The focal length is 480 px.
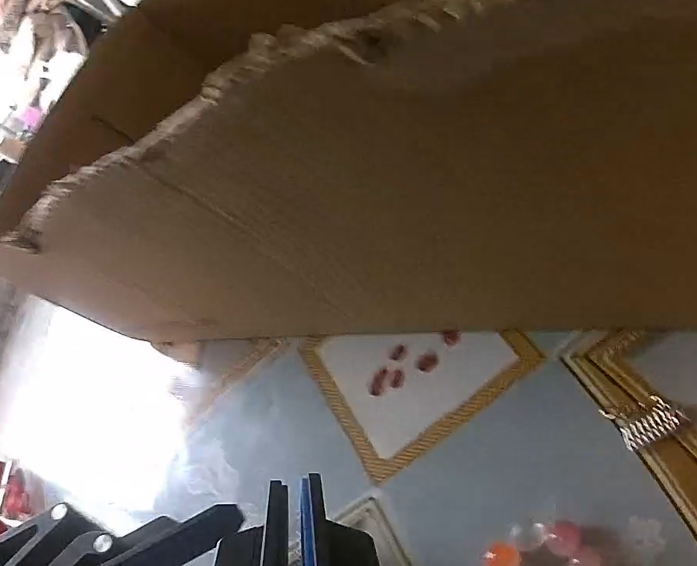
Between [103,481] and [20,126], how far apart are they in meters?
1.920

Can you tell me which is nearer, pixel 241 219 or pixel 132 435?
pixel 241 219

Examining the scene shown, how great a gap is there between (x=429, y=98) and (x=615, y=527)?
0.111 meters

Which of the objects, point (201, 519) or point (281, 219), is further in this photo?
point (201, 519)

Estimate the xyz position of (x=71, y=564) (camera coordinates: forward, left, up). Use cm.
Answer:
(11.9, 9.3, -9.2)

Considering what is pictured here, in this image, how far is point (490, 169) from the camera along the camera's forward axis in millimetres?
83

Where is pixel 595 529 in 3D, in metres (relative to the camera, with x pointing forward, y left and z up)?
(0.102, -0.069, -0.061)

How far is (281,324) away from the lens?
0.183m

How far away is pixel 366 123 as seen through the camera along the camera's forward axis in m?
0.079

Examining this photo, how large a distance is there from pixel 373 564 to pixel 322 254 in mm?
77

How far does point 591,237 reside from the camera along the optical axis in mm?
92

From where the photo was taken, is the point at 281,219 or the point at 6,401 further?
the point at 6,401

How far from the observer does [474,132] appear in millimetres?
75

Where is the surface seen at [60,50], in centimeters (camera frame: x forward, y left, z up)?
(153.6, 111.0, 103.3)

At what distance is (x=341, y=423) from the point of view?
0.533 ft

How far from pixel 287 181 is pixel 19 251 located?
0.121 meters

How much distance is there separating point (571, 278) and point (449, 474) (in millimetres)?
68

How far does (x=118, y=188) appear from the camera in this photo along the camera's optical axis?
0.105 m

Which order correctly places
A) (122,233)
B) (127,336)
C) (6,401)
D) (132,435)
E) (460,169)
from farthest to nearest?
1. (6,401)
2. (127,336)
3. (132,435)
4. (122,233)
5. (460,169)

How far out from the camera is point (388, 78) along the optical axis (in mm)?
68

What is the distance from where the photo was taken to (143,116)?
0.274 metres

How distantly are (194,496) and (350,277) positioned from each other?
122 millimetres

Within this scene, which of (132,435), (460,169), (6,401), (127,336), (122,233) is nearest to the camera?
(460,169)
